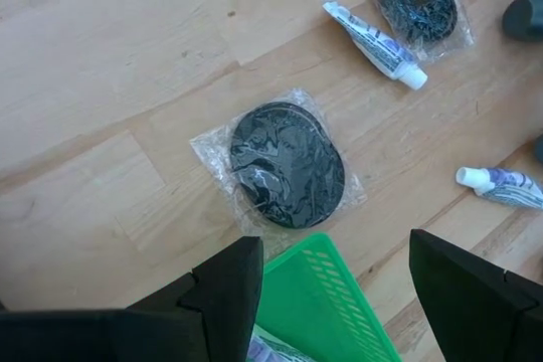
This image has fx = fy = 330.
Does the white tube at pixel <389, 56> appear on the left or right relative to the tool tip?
right
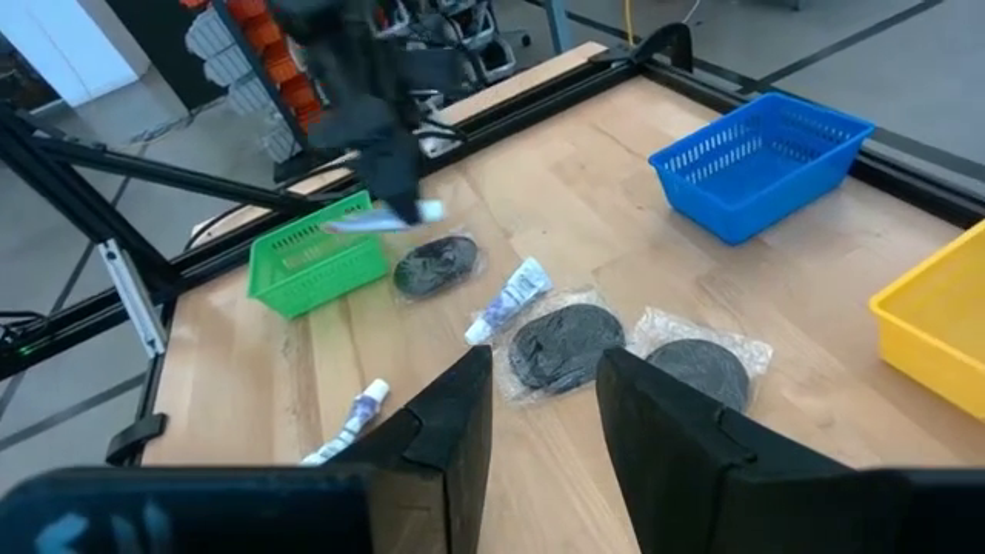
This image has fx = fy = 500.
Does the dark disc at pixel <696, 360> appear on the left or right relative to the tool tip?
right
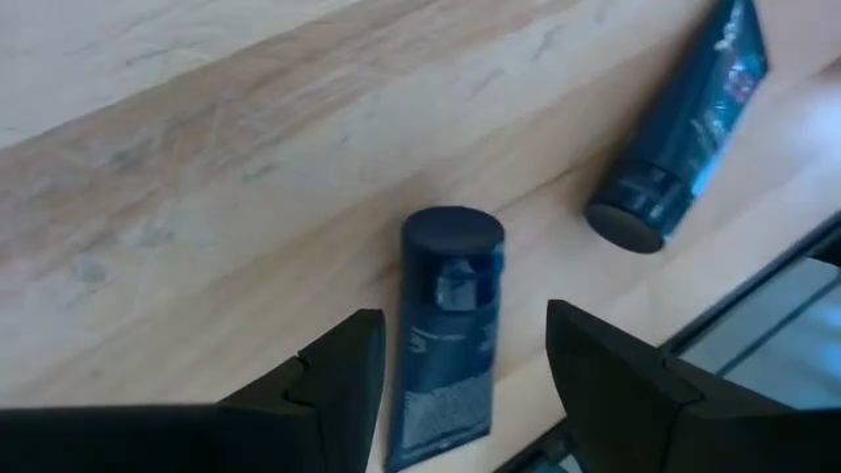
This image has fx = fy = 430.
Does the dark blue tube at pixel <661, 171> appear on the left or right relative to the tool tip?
right
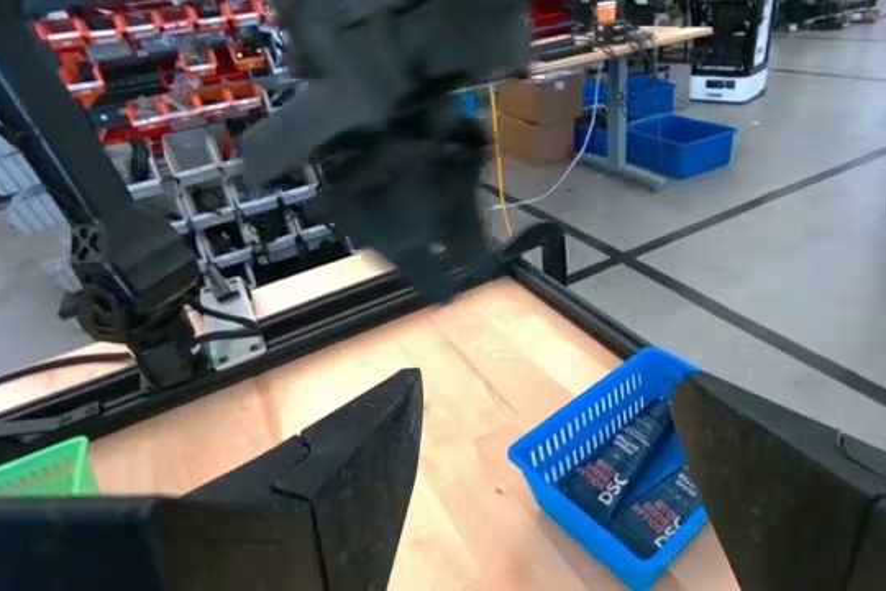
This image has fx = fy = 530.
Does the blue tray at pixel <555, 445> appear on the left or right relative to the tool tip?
right
